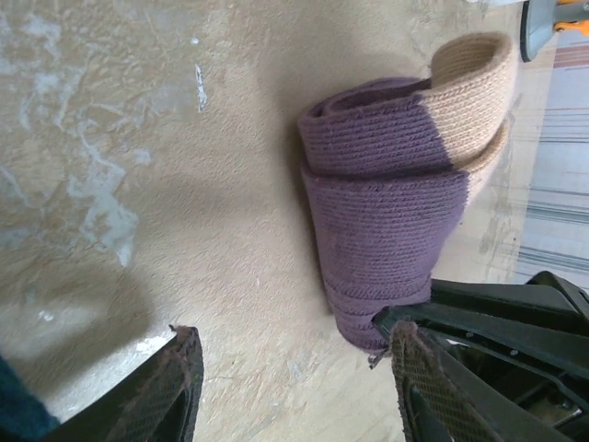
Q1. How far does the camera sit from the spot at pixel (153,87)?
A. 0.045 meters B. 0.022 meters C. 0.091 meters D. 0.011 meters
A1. C

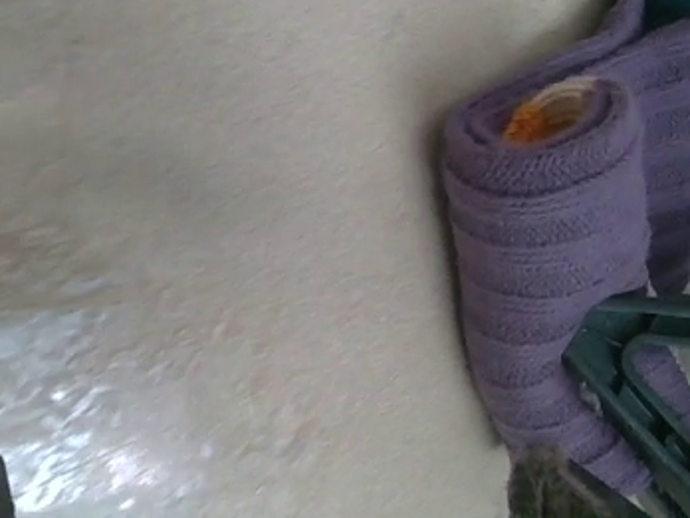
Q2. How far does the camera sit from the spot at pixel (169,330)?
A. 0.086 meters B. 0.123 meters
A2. B

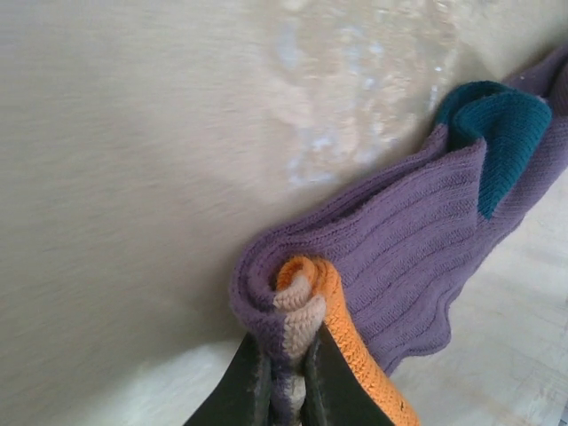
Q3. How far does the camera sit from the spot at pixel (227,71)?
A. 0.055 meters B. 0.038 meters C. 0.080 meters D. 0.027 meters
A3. C

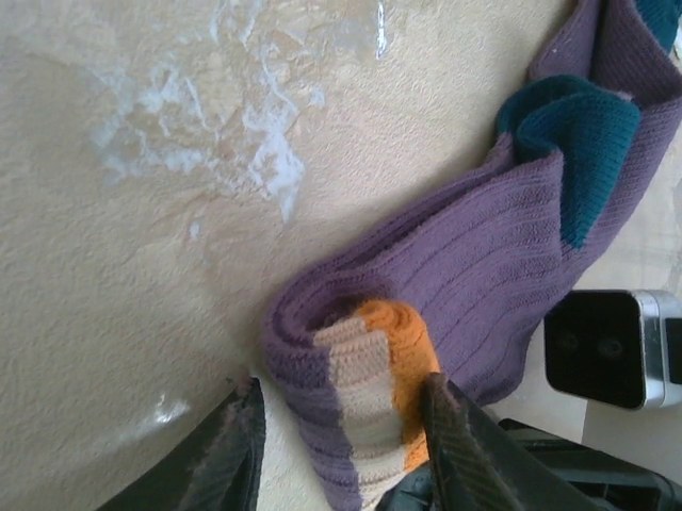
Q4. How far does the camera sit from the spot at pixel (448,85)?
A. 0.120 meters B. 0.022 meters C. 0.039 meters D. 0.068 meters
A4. A

